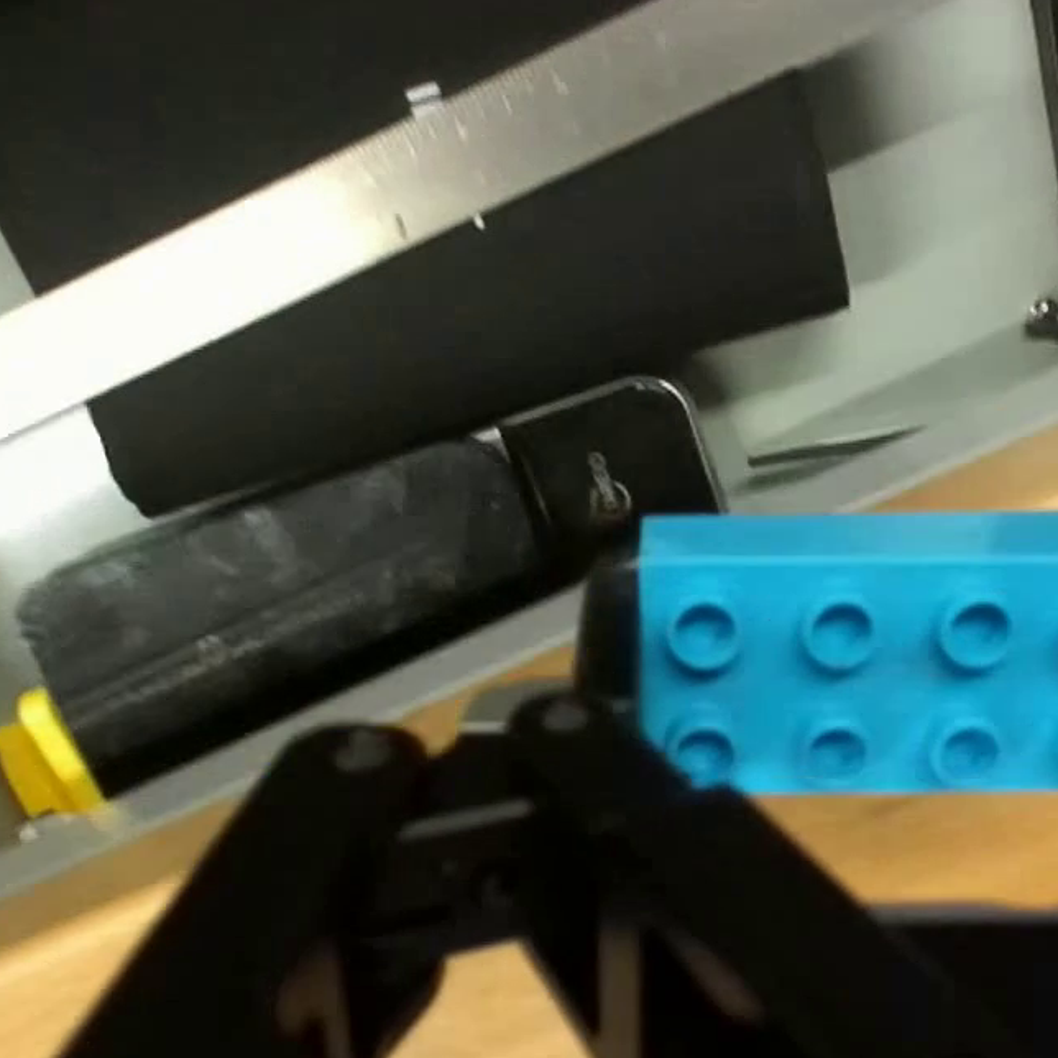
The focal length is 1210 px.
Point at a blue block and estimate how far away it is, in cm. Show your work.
Position in the image: (881, 653)
Endpoints: (904, 515), (907, 793)
Apparent size = √((907 - 904)² + (793 - 515)²) = 278 px
True size ≈ 3.5 cm
Depth = focal length · true size / apparent size = 1210 · 3.5 / 278 = 15.2 cm
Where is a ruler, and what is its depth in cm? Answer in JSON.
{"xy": [413, 184], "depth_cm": 31.8}
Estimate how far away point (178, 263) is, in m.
0.325
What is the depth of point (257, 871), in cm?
9.6
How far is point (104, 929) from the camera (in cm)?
24.0
